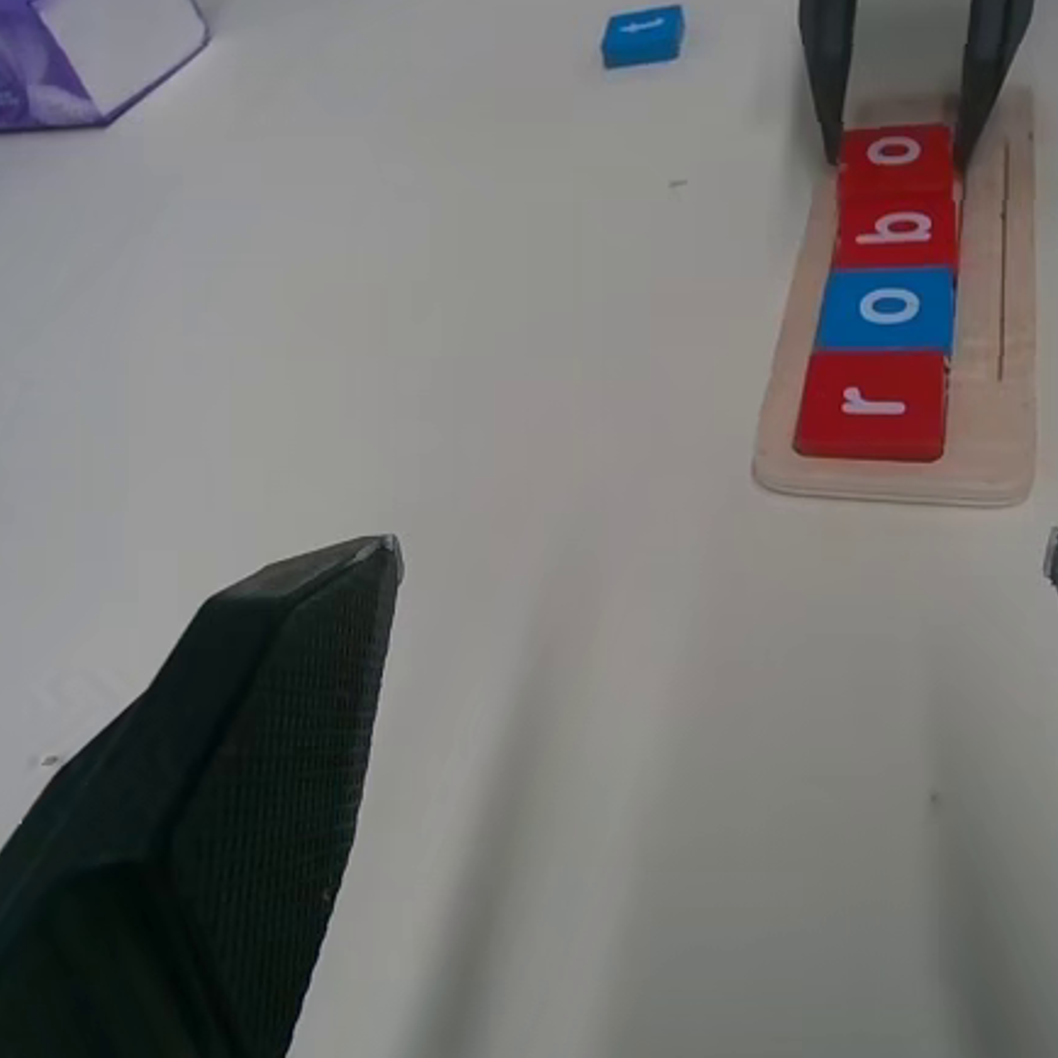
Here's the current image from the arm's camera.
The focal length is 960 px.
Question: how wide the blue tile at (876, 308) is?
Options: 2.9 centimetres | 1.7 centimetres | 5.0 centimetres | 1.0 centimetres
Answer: 2.9 centimetres

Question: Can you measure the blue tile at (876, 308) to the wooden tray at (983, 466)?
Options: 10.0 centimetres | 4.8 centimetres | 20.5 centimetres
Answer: 4.8 centimetres

